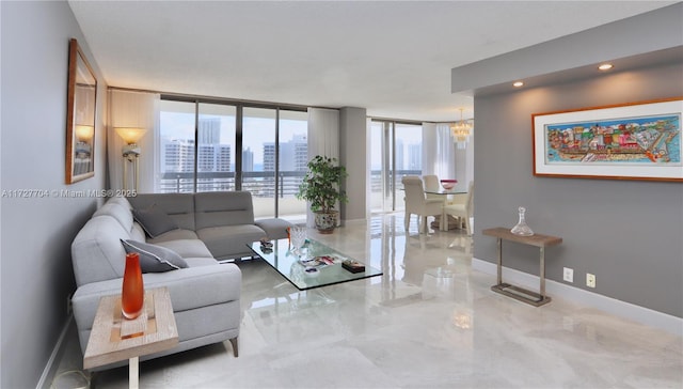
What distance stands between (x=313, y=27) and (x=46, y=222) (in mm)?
2330

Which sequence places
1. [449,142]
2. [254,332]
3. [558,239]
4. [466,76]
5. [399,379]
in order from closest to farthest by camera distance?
1. [399,379]
2. [254,332]
3. [558,239]
4. [466,76]
5. [449,142]

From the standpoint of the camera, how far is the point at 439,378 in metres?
2.06

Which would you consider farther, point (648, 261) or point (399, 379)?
point (648, 261)

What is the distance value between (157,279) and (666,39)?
3709 millimetres

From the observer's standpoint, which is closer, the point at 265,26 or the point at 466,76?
the point at 265,26

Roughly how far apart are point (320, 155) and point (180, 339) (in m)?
5.30

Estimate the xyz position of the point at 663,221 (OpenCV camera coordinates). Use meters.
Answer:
(2.49, 0.21, 2.73)

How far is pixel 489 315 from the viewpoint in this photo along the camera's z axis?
294 cm

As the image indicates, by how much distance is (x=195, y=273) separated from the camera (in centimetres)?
222

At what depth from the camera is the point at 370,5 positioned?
255 cm

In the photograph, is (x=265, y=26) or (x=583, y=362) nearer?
(x=583, y=362)

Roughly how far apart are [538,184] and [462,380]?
91.9 inches

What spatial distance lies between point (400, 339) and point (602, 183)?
2.25 m

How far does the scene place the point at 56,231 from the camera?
7.56 feet

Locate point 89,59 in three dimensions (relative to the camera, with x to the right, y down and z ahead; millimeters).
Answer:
(-2531, -1354, 3543)

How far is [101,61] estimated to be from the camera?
13.1 feet

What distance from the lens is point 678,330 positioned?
8.62 ft

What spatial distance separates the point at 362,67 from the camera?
4176 mm

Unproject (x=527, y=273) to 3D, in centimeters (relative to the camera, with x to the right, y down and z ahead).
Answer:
(194, 82, 367)

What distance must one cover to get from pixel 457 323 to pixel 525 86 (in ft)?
8.04

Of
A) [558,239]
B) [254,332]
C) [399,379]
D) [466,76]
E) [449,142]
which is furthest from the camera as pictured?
[449,142]

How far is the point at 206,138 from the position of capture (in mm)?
6164
